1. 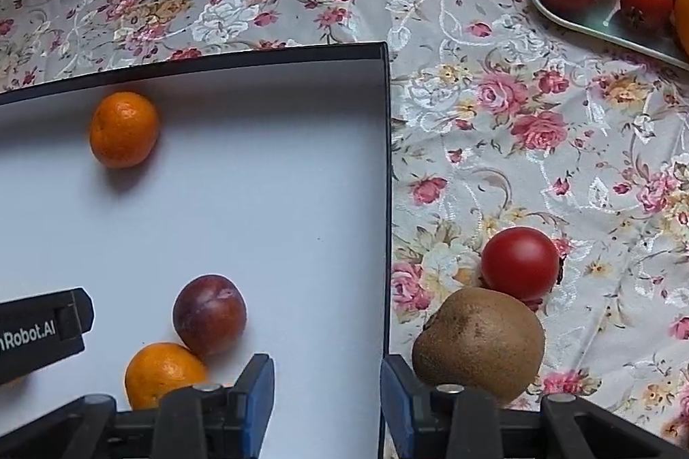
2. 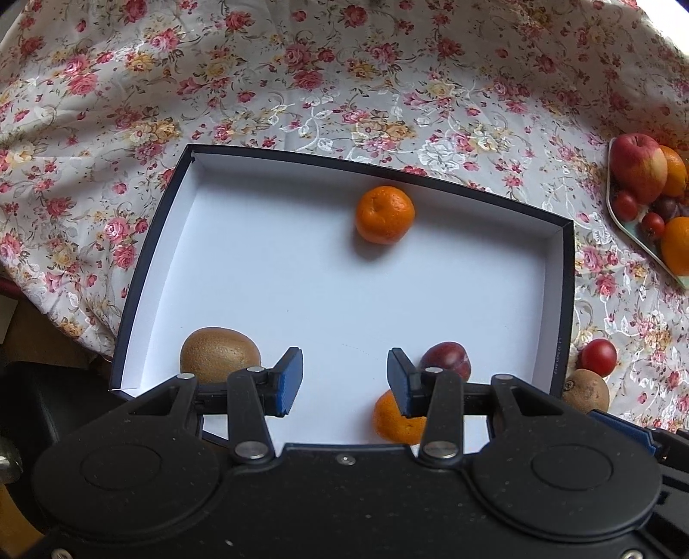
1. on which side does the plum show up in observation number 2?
Right
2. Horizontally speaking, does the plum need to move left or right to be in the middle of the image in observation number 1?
Right
